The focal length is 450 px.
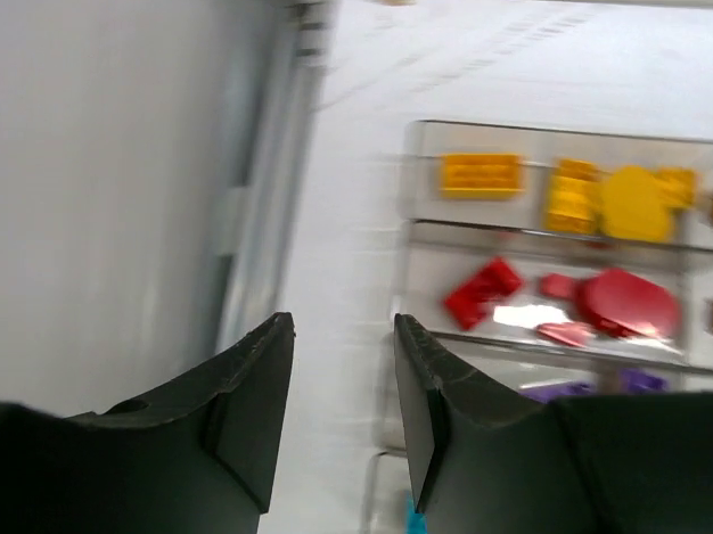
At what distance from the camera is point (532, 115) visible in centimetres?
38.8

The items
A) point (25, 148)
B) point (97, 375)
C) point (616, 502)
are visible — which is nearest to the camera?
point (616, 502)

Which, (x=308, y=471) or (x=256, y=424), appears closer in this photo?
(x=256, y=424)

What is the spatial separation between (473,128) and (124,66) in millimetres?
279

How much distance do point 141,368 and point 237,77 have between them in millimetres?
297

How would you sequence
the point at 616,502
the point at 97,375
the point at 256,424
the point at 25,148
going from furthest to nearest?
the point at 97,375 > the point at 25,148 > the point at 256,424 > the point at 616,502

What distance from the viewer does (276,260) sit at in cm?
39.0

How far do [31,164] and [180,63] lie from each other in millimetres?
165

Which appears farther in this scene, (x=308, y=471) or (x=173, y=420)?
(x=308, y=471)

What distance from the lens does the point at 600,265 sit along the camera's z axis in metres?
0.356

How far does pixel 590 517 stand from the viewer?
0.030 meters

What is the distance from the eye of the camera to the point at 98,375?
1.054ft

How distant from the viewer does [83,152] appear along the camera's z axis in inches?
11.57

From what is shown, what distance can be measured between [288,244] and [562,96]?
272mm

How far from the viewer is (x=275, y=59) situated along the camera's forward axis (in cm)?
47.0

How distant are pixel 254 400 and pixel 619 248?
333 mm

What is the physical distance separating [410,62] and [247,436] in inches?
15.53

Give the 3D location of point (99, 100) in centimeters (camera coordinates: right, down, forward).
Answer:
(-17.4, -11.3, 30.1)

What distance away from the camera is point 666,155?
14.53 inches

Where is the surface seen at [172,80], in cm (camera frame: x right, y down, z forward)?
(-15.2, -15.4, 36.8)

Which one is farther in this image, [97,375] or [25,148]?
[97,375]

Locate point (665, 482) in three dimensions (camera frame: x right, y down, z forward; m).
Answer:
(0.021, 0.015, 0.030)

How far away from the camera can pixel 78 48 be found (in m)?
0.280
